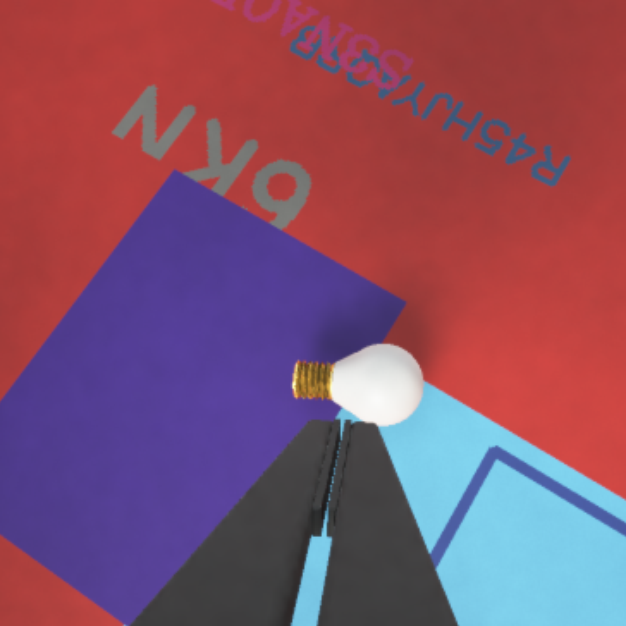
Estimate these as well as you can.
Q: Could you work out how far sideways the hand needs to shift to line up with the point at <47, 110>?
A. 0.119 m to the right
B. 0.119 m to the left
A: B
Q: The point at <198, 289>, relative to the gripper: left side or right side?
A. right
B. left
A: B
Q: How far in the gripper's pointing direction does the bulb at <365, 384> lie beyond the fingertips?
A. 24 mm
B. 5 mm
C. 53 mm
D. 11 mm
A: A
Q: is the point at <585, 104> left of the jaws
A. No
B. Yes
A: A
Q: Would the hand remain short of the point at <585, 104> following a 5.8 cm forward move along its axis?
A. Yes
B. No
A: A
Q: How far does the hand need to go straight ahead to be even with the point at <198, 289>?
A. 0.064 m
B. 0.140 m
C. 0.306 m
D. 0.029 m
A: A
